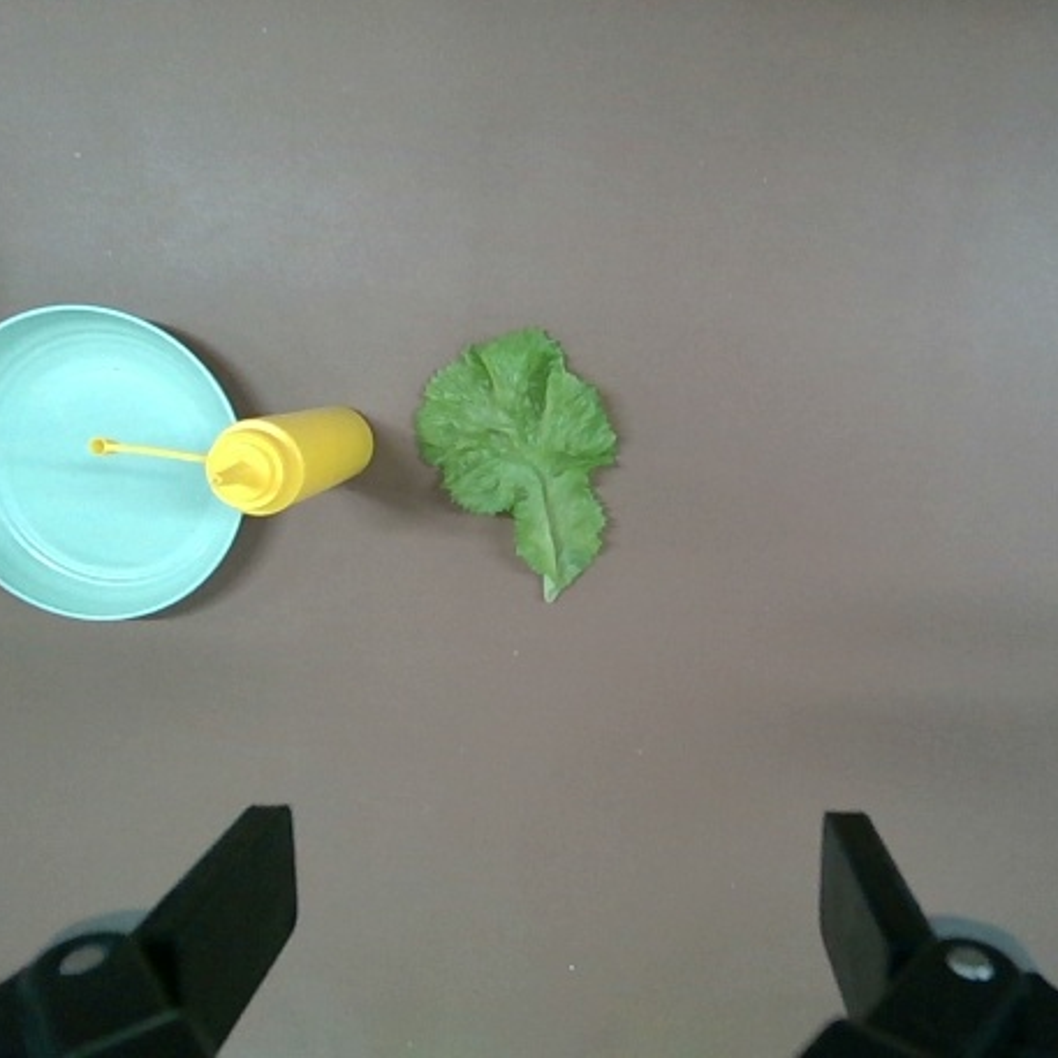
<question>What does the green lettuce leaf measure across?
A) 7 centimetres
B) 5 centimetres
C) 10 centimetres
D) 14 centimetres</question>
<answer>D)</answer>
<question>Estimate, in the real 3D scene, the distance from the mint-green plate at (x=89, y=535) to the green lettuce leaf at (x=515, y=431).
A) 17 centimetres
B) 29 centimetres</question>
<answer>B)</answer>
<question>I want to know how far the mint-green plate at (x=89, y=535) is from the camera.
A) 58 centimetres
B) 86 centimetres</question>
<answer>A)</answer>
